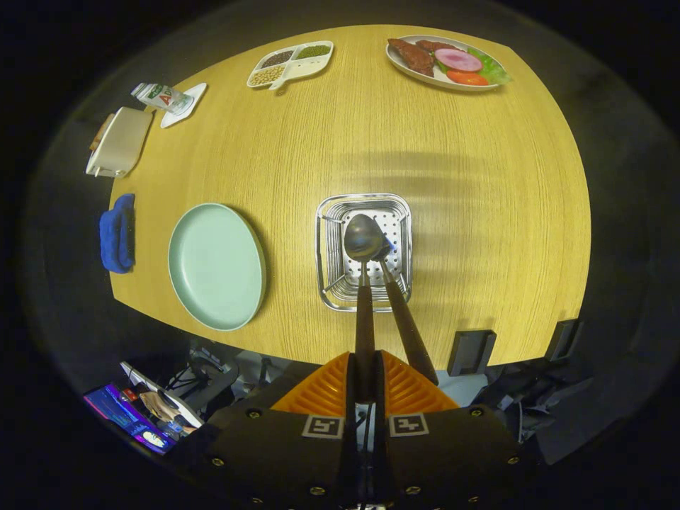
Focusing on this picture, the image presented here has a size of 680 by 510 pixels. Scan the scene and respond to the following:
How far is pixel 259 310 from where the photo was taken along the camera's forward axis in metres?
0.323

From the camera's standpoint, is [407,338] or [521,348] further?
[521,348]

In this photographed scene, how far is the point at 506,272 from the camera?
0.233 m

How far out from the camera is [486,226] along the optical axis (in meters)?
0.236

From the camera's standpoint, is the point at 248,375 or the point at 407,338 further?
the point at 248,375

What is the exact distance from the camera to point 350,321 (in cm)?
29.0

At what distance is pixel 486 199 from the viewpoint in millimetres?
233

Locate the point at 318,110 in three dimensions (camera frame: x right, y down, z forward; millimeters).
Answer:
(-37, -243, 276)

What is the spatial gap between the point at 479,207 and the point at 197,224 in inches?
16.09

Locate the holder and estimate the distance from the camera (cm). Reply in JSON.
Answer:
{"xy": [326, 244], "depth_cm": 28.8}

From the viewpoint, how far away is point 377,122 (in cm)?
25.8

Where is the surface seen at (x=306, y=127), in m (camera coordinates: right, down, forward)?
(-0.052, -0.207, 0.282)

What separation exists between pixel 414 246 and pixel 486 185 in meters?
0.128

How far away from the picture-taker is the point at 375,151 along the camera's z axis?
0.861 feet

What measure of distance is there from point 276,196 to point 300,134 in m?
0.108

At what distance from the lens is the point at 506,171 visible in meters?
0.221

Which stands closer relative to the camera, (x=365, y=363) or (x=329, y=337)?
(x=365, y=363)

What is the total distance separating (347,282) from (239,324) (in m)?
0.183

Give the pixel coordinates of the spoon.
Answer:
(363, 244)
